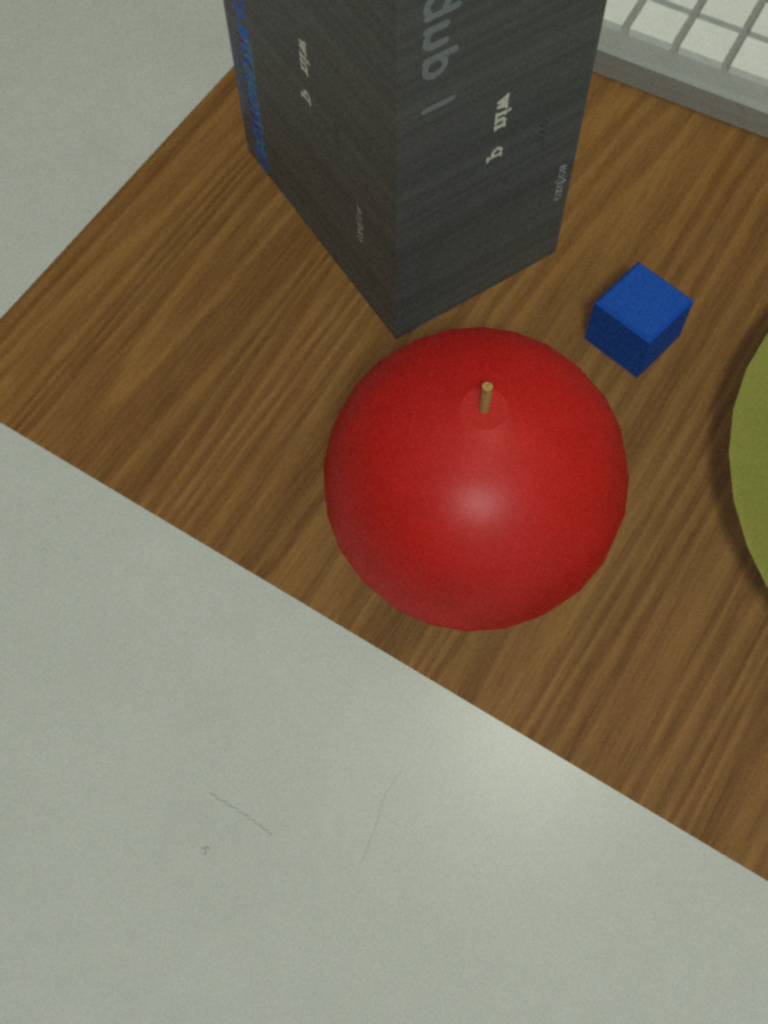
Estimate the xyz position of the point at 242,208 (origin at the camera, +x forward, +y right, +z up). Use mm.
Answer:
(385, -49, 105)

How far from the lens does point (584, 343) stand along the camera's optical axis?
361mm

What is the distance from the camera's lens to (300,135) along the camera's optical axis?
341 mm

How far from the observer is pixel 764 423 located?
0.327 m

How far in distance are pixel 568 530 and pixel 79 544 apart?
0.493ft

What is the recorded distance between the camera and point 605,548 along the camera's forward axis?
11.10 inches

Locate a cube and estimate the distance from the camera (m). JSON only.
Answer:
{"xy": [637, 319], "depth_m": 0.339}

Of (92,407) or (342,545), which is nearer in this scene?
(342,545)

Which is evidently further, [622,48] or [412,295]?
[622,48]

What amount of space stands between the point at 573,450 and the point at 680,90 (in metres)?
0.196

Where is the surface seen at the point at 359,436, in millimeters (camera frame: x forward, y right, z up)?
(275, -6, 19)

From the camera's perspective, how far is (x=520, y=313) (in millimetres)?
366

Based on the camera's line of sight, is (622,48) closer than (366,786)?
No

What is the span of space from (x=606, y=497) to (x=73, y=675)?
0.157m

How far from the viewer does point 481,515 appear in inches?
10.25

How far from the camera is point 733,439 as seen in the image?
0.321m

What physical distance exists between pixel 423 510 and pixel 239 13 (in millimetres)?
172

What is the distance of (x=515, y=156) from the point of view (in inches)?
12.46
